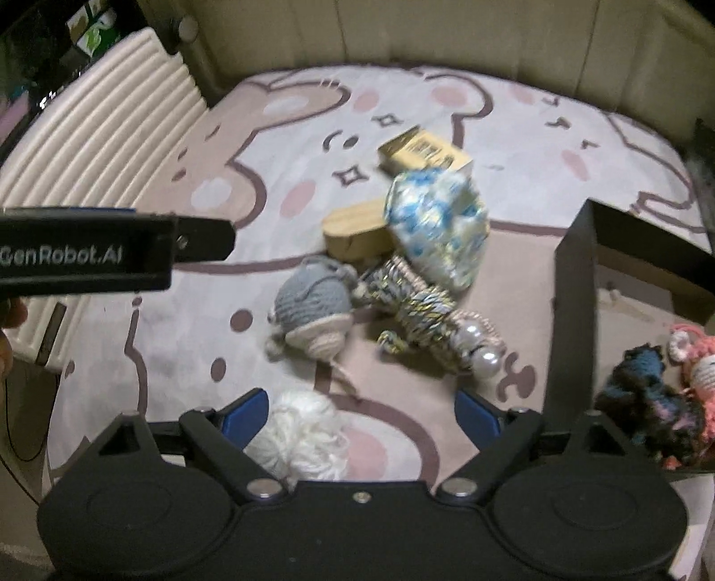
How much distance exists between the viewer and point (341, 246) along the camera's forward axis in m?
0.246

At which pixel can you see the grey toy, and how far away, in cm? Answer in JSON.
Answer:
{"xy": [313, 309], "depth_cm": 20.6}

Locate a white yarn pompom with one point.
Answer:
(300, 434)

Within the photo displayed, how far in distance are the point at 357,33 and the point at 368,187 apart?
0.993 feet

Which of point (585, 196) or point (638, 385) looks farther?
point (585, 196)

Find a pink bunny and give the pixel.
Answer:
(702, 362)

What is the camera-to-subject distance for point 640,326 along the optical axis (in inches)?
8.41

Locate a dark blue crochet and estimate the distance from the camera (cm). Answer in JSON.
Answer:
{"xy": [644, 393], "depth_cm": 14.2}

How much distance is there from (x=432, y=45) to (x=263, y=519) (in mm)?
529

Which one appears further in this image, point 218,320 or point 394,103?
point 394,103

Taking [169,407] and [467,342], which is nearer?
[467,342]

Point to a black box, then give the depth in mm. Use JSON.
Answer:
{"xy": [572, 304], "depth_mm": 195}

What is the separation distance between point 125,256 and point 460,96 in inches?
16.48

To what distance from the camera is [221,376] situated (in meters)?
0.244

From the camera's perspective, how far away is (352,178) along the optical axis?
30.7cm

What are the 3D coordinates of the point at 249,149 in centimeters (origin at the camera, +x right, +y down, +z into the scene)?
(-14.2, -19.7, 35.8)

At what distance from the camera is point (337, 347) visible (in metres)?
0.218

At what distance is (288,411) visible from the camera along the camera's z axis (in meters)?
0.188

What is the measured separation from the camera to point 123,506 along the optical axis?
40 millimetres

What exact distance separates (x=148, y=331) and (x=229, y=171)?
205 mm

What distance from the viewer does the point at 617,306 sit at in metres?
0.224

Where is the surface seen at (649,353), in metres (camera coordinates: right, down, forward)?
(0.191, 0.029, 0.161)
